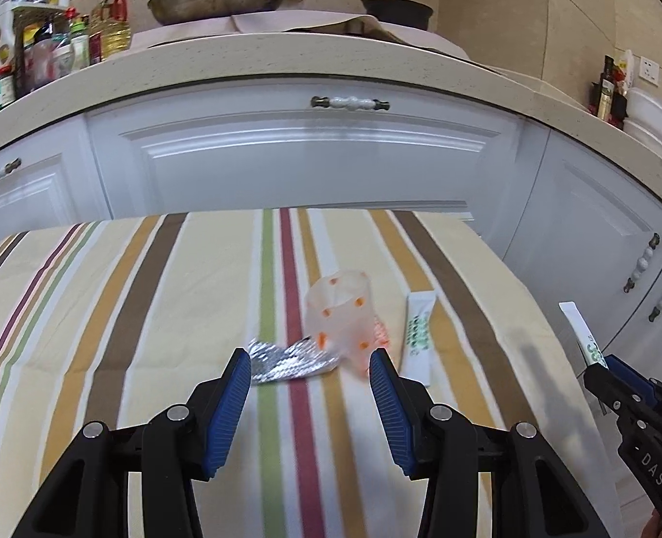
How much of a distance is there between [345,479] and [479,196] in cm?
61.7

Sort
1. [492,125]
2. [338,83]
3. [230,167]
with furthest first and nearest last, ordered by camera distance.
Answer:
[492,125], [230,167], [338,83]

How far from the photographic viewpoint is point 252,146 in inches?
15.67

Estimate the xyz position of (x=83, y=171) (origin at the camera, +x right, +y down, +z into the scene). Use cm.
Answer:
(-36.7, -15.4, 31.6)

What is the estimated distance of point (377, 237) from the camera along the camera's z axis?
318mm

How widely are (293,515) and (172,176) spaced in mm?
439

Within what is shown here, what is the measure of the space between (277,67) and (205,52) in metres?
0.097

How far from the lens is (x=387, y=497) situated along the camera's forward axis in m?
0.124

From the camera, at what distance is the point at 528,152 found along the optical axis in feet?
1.670

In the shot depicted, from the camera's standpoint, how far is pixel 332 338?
0.572ft

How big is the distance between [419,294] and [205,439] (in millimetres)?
209

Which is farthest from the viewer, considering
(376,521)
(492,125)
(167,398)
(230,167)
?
(492,125)

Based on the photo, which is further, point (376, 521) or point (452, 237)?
point (452, 237)

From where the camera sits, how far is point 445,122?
0.448m

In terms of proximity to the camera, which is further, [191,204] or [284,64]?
[191,204]

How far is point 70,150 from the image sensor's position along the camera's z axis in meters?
0.284

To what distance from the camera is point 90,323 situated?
19.1cm

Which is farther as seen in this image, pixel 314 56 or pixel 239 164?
pixel 239 164

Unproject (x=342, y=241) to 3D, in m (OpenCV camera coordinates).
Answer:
(0.012, -0.028, 0.306)

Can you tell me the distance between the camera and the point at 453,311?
23.9 cm

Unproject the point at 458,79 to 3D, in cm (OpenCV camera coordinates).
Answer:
(21.1, -30.7, 38.2)

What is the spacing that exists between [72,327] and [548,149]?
0.784 meters

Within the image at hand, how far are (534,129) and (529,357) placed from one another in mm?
534
